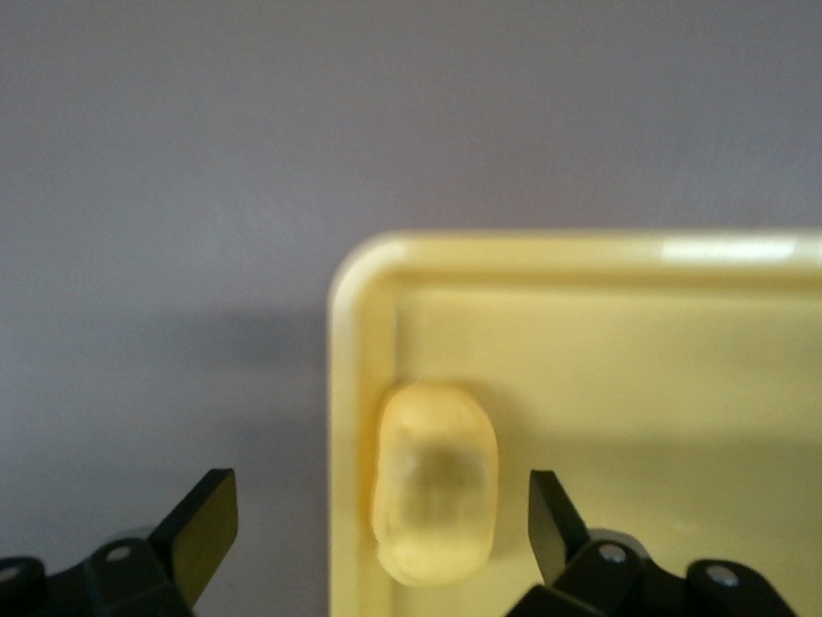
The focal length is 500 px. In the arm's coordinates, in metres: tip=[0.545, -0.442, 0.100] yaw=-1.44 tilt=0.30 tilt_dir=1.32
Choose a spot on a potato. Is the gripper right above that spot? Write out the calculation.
Potato: pixel (433, 499)
Going straight down, the gripper lands at: (434, 450)
Offset right in the image ≈ -0.001 m
Offset up in the image ≈ -0.023 m
Image right, in the arm's axes = (cos(yaw), sin(yaw)) = (cos(-1.44), sin(-1.44)) = (0.130, -0.991)
Image up, in the arm's axes = (-sin(yaw), cos(yaw)) = (0.991, 0.130)
Move = offset right · image right + offset up · image up = -0.001 · (0.130, -0.991) + (-0.023) · (0.991, 0.130) = (-0.023, -0.002) m
Target = tip + move = (0.545, -0.442) + (-0.023, -0.002) = (0.522, -0.444) m
Distance to move = √((-0.023)² + (-0.002)²) = 0.023 m
Lined up (within 0.02 m)? 0.023 ≥ 0.02, so no
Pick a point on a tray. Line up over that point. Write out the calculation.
Tray: pixel (538, 257)
Going straight down, the gripper lands at: (434, 450)
Offset right in the image ≈ 0.049 m
Offset up in the image ≈ 0.088 m
Image right, in the arm's axes = (cos(yaw), sin(yaw)) = (cos(-1.44), sin(-1.44)) = (0.130, -0.991)
Image up, in the arm's axes = (-sin(yaw), cos(yaw)) = (0.991, 0.130)
Move = offset right · image right + offset up · image up = 0.049 · (0.130, -0.991) + 0.088 · (0.991, 0.130) = (0.094, -0.037) m
Target = tip + move = (0.545, -0.442) + (0.094, -0.037) = (0.639, -0.479) m
Distance to move = √(0.094² + (-0.037)²) = 0.101 m
Lined up before the move (within 0.02 m)? 0.101 ≥ 0.02, so no
